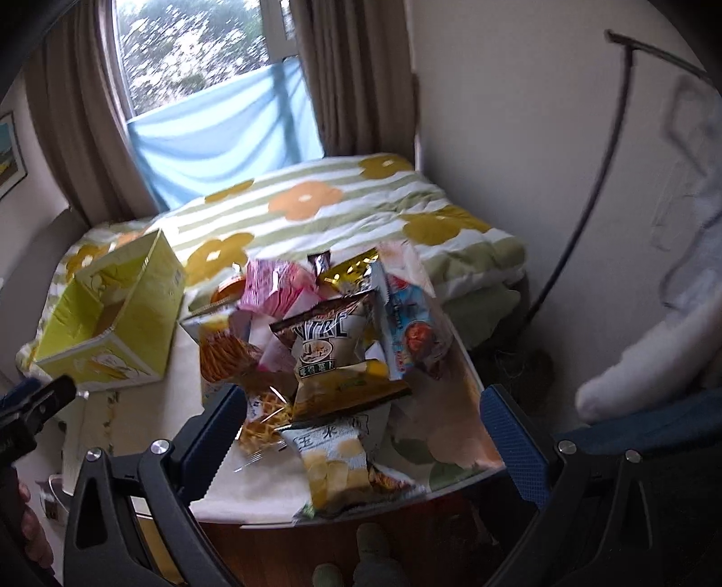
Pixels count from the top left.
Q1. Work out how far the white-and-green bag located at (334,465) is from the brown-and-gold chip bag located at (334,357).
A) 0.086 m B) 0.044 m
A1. A)

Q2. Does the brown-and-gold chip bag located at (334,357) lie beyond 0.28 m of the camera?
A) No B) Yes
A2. A)

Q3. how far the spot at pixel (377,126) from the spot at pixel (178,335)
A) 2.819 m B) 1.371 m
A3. B)

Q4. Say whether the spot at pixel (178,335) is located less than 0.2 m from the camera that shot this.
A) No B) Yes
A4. A)

